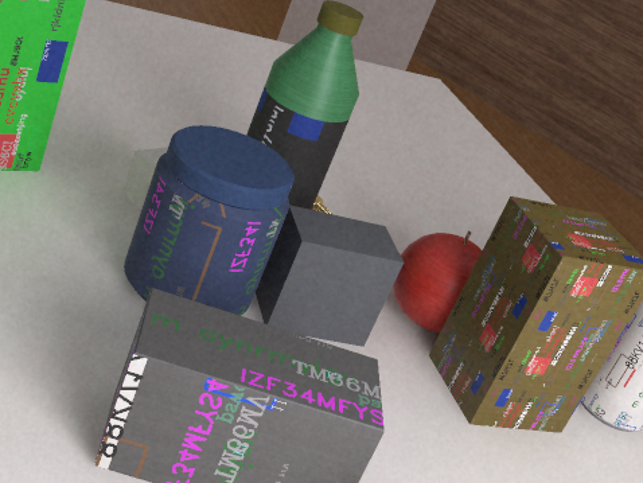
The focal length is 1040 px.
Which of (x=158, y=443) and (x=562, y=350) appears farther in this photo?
(x=562, y=350)

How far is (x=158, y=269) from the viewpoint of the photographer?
2.076ft

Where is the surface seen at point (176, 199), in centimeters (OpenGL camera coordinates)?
(-8.6, 2.5, -61.2)

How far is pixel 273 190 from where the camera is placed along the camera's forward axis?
2.028 ft

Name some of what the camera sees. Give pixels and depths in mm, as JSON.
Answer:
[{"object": "bottle", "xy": [311, 100], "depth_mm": 719}, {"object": "box", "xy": [538, 315], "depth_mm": 632}]

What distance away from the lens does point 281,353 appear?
0.527 meters

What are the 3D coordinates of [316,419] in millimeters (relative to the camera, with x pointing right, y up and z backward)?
(-2, -85, -501)

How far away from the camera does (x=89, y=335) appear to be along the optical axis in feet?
1.975

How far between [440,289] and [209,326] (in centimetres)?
23.4

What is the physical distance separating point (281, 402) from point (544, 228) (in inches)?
8.85

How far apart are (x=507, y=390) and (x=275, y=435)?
0.209 m

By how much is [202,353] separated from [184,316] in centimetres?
2.8

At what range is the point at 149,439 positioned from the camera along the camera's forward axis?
50.7cm

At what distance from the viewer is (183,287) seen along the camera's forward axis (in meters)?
0.632

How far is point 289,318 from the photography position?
67.6 centimetres

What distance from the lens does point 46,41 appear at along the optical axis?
2.237ft
